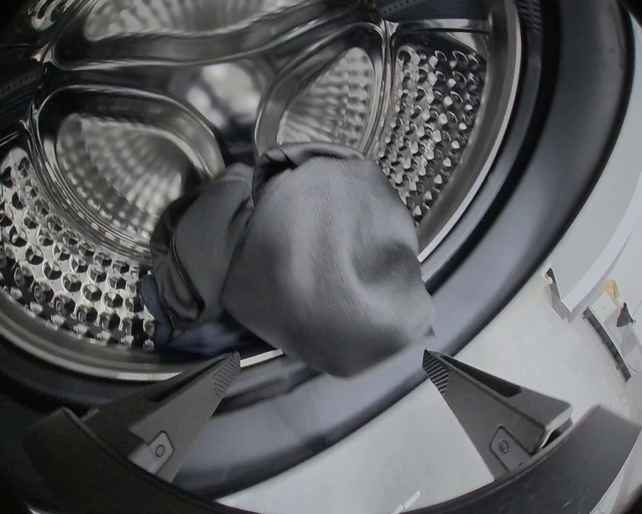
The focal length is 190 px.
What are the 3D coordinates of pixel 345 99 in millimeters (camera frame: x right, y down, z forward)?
(35, -237, 239)

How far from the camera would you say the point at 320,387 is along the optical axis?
11.7 cm

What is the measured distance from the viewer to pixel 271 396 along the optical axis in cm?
10.7

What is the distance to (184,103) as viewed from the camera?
138mm

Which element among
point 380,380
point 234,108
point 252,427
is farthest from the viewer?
point 234,108

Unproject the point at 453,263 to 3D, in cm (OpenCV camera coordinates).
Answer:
(10.4, 0.5, 13.4)

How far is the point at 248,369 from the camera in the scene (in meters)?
0.11

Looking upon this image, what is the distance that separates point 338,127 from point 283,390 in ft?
1.07

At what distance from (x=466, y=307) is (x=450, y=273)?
0.03 m

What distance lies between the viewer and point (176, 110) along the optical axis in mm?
139

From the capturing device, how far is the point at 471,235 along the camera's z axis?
0.403 ft

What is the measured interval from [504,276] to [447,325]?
5.5 cm

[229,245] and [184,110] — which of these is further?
[184,110]

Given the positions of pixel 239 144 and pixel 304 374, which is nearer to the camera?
pixel 304 374

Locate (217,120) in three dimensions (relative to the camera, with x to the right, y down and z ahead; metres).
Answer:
(-0.110, -0.144, 0.164)

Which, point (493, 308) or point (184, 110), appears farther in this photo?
point (184, 110)

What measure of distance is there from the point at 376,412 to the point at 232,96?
0.993ft

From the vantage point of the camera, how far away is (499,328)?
96 millimetres

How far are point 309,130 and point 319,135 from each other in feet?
0.06

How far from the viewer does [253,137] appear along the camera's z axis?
0.624 ft

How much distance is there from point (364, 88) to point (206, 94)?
0.23 metres

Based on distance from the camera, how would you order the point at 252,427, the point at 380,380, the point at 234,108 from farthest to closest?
the point at 234,108 > the point at 380,380 > the point at 252,427

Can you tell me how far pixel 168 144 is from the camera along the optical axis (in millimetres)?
158
